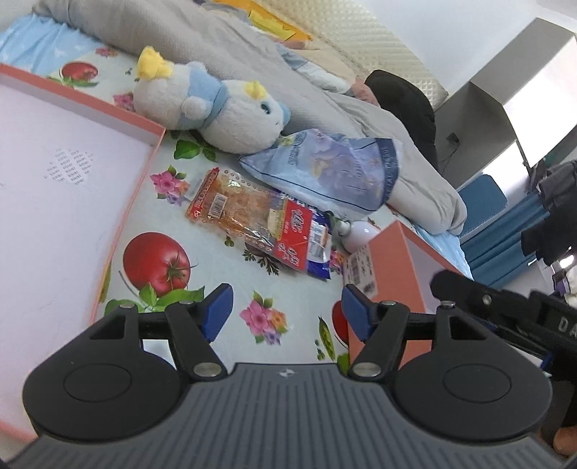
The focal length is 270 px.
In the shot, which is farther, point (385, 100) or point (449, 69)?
point (449, 69)

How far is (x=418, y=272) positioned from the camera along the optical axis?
429 mm

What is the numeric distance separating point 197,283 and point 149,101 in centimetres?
22.4

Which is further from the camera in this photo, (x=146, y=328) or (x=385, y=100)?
(x=385, y=100)

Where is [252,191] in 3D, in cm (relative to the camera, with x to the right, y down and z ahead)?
(-4.7, -4.6, 36.1)

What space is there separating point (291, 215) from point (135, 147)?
22.5 cm

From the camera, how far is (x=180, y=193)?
0.299 m

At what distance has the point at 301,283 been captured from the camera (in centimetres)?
33.9

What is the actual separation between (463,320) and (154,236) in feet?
0.846

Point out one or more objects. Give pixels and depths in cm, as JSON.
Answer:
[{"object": "snack packets", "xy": [263, 224], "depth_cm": 33.1}, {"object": "orange box", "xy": [388, 267], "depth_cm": 32.7}]

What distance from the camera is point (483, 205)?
1572 millimetres

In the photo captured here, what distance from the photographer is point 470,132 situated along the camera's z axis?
1814 millimetres

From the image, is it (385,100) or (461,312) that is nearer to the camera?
(461,312)

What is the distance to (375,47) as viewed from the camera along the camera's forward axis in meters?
1.488

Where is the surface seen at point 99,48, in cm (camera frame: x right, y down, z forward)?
(-36.2, -34.1, 33.6)

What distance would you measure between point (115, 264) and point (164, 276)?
0.048 m

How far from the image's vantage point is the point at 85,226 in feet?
0.648

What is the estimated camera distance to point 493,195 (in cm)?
152.4
